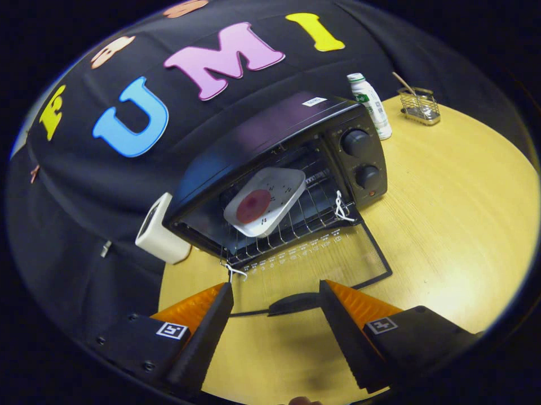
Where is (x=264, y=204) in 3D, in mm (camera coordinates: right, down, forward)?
(-10, 4, 310)

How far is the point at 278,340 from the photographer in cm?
20.6

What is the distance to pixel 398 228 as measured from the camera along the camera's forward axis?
0.232m

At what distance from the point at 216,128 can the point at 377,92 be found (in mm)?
734

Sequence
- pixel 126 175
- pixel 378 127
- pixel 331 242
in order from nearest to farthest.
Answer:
1. pixel 331 242
2. pixel 378 127
3. pixel 126 175

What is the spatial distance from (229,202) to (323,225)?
0.203m

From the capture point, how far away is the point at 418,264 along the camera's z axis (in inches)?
6.98

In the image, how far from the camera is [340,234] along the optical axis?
290 millimetres

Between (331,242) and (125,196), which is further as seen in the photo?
(125,196)

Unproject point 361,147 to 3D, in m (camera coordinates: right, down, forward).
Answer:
(0.104, -0.074, 0.185)

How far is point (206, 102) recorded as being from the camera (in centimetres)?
53.8

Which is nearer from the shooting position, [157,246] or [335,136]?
[335,136]

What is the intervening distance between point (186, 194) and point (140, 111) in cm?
58.7

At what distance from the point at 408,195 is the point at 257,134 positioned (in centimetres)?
27.3

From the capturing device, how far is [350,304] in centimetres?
9.2

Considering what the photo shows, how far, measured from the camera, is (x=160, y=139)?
0.579m

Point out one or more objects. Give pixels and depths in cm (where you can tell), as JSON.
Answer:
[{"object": "oven door", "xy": [327, 261], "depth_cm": 26.9}, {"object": "toaster oven", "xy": [276, 169], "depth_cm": 36.1}, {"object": "white tray", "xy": [265, 201], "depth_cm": 31.5}, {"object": "wire basket", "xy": [420, 107]}, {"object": "small white box", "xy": [158, 230], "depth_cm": 44.7}, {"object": "wooden table", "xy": [462, 225]}]

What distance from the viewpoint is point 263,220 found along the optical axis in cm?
28.5
